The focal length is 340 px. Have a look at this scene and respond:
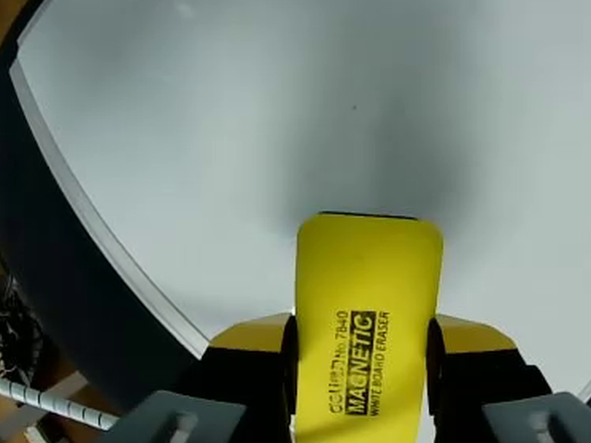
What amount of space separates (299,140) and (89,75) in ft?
0.56

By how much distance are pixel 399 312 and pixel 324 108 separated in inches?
4.71

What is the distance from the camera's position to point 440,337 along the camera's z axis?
3.38 inches

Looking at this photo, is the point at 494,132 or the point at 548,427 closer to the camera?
the point at 548,427

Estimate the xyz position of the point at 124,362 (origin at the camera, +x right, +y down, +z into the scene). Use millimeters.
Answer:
(-131, 107, 211)

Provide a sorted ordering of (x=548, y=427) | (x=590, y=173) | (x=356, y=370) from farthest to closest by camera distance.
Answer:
(x=590, y=173), (x=356, y=370), (x=548, y=427)

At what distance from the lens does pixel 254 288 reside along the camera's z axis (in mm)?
189

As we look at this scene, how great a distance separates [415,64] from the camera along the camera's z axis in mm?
164

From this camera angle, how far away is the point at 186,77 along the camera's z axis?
18.6cm

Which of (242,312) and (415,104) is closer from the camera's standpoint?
(415,104)

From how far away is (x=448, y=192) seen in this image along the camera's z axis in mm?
167

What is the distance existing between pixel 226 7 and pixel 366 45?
0.310ft

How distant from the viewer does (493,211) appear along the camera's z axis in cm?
16.4

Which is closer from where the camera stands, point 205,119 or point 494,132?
point 494,132

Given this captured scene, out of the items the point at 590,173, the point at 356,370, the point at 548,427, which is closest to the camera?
the point at 548,427

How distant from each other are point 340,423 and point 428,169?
13.3 centimetres

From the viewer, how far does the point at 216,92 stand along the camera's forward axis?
0.18m

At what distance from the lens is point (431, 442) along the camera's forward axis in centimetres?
18.3

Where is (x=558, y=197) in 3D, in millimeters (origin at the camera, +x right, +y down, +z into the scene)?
(156, -9, 156)

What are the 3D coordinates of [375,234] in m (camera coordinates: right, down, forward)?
(0.024, 0.004, 0.098)

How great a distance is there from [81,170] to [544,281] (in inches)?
12.43

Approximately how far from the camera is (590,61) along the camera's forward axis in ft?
0.46

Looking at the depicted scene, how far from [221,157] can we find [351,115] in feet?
0.25
